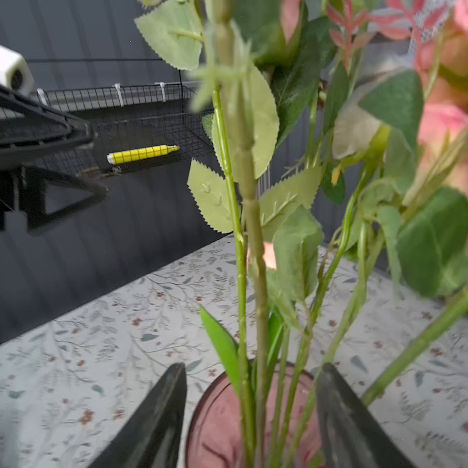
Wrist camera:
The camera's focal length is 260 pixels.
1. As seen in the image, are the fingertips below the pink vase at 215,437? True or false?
false
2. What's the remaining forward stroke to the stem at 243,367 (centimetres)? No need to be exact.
5
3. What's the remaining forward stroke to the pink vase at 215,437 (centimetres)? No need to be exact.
4
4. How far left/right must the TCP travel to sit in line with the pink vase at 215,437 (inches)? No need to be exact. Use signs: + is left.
1
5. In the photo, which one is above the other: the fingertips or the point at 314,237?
the point at 314,237
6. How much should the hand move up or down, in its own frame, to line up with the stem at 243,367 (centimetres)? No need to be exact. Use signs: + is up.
-7
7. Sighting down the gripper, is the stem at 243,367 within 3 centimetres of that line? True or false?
false
